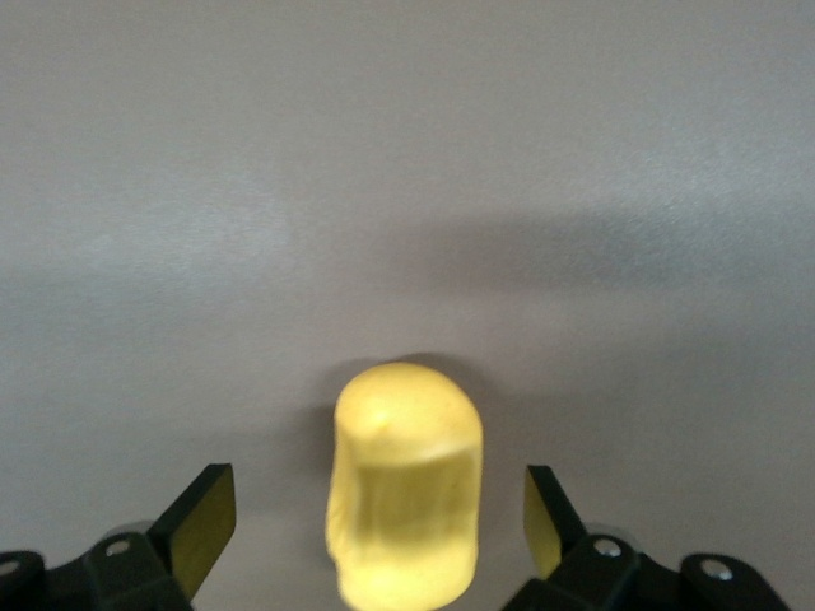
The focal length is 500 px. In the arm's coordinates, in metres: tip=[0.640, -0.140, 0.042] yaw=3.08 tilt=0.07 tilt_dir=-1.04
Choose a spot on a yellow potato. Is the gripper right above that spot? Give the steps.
Yellow potato: pixel (405, 477)
Where the gripper would land: (380, 497)
Error right in the image ≈ 0.009 m
Error up in the image ≈ 0.010 m
Image right, in the arm's axes = (cos(yaw), sin(yaw)) = (cos(3.08), sin(3.08)) = (-0.998, 0.062)
Image up, in the arm's axes = (-sin(yaw), cos(yaw)) = (-0.062, -0.998)
Move = error right × image right + error up × image up = 0.009 × (-0.998, 0.062) + 0.010 × (-0.062, -0.998) = (-0.010, -0.009) m
New position = tip + move = (0.640, -0.140) + (-0.010, -0.009) = (0.630, -0.149) m
Length of the move = √((-0.010)² + (-0.009)²) = 0.013 m
Lined up (within 0.02 m)? 0.013 < 0.02, so yes
